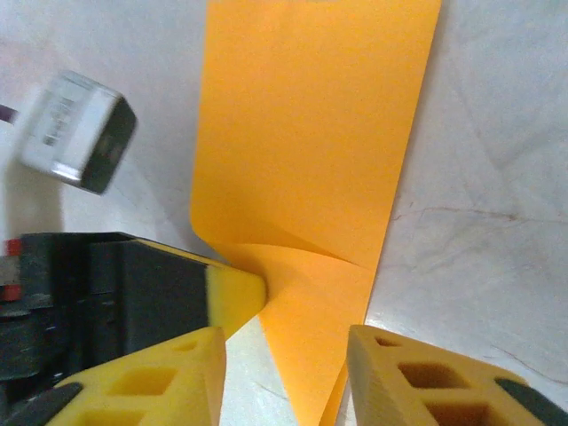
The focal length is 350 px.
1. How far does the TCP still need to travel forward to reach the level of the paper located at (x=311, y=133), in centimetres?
Approximately 8.1 centimetres.
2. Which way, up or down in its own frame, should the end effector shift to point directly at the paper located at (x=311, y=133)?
Up.
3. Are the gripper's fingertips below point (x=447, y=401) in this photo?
No.
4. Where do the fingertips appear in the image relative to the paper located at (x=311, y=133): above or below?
Below.
